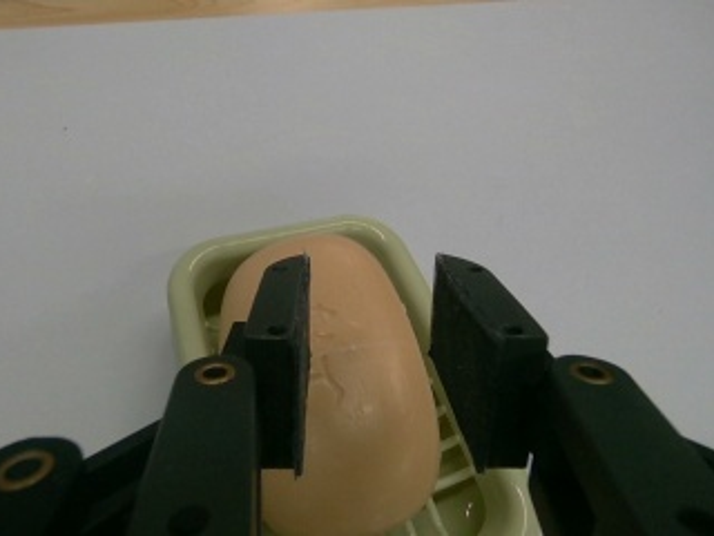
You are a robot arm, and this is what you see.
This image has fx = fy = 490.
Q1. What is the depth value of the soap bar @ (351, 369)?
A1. 9.9 centimetres or so.

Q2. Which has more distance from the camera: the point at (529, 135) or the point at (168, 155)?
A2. The point at (529, 135), by depth.

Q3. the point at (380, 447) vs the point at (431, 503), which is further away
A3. It would be the point at (431, 503).

